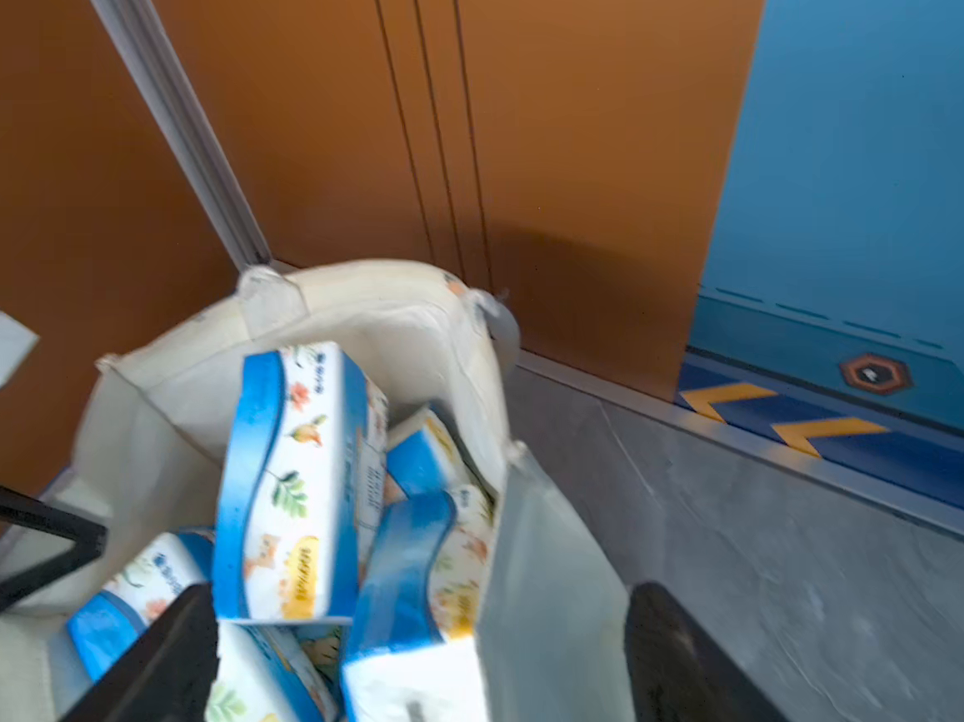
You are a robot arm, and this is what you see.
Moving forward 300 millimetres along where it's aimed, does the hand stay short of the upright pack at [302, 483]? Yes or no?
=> no
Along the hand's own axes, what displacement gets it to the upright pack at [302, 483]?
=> 2.5 inches left, 4.7 inches down and 6.0 inches forward
